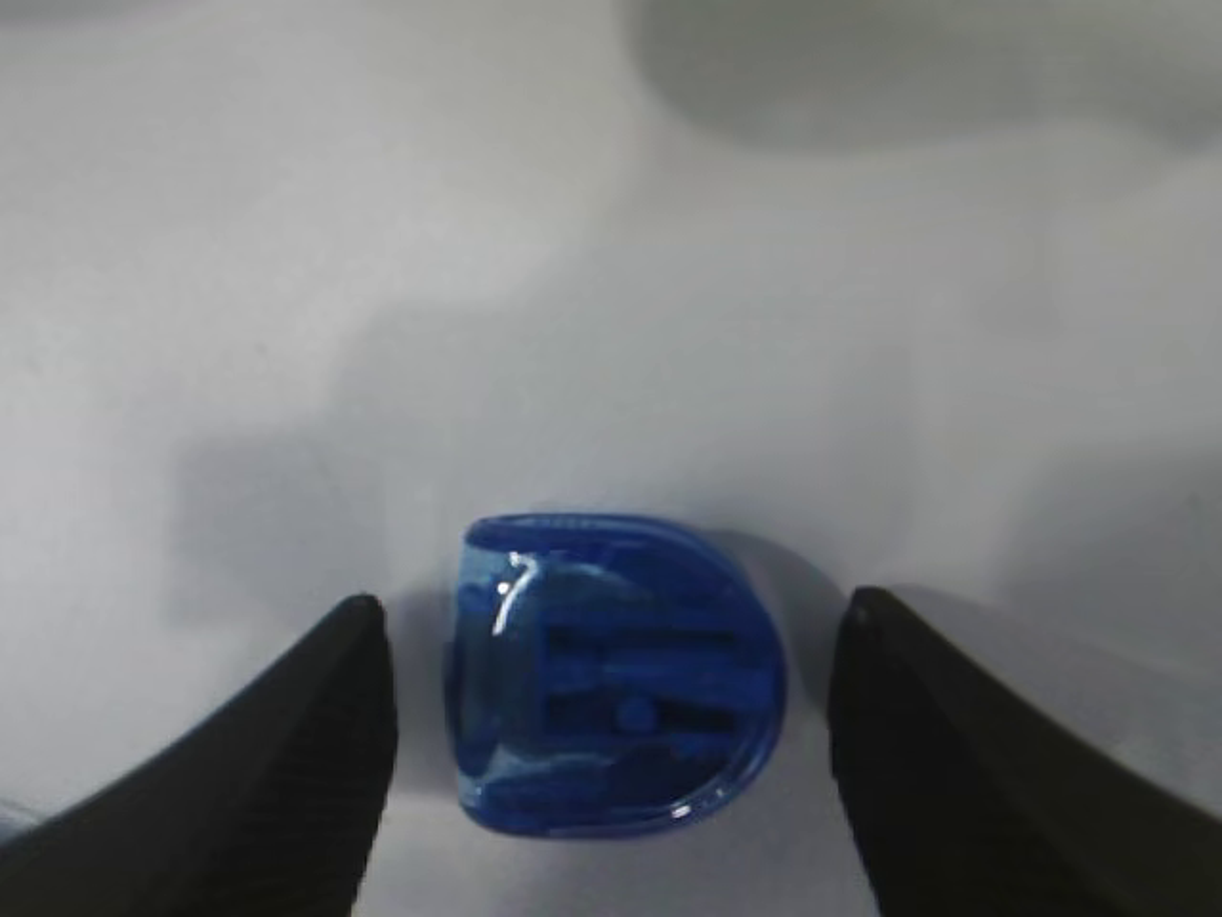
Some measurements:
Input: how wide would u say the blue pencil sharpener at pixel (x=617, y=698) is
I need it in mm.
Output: 41
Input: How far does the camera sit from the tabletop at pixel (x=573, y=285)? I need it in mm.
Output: 127
